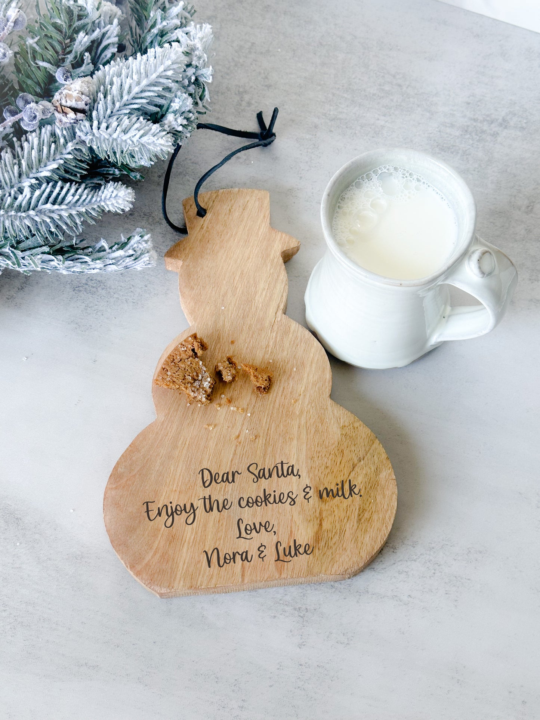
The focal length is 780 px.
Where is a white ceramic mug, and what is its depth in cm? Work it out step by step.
Pixel: (404, 305)
Edge pixels: (327, 348), (474, 218)
Size in the image = sqrt((474 - 327)^2 + (348 - 218)^2) = 196 px
True size ≈ 11.5 cm
Depth = focal length * true size / size in the image = 780 * 11.5 / 196 = 45.8 cm
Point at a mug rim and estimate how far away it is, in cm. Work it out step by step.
Pixel: (369, 273)
Edge pixels: (320, 211), (474, 225)
Size in the image = sqrt((474 - 320)^2 + (225 - 211)^2) = 155 px
True size ≈ 8.6 cm
Depth = focal length * true size / size in the image = 780 * 8.6 / 155 = 43.3 cm
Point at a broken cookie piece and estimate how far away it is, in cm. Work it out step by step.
Pixel: (187, 371)
Edge pixels: (180, 343), (196, 402)
Size in the image = sqrt((196 - 180)^2 + (402 - 343)^2) = 61 px
True size ≈ 3.9 cm
Depth = focal length * true size / size in the image = 780 * 3.9 / 61 = 49.9 cm
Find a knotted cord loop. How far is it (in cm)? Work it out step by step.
Pixel: (259, 142)
Edge pixels: (161, 209), (276, 108)
Size in the image = sqrt((276 - 161)^2 + (209 - 108)^2) = 153 px
True size ≈ 11.1 cm
Depth = focal length * true size / size in the image = 780 * 11.1 / 153 = 56.6 cm
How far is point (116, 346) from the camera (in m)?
0.53
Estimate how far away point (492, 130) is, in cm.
57.9
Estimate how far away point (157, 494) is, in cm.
47.8
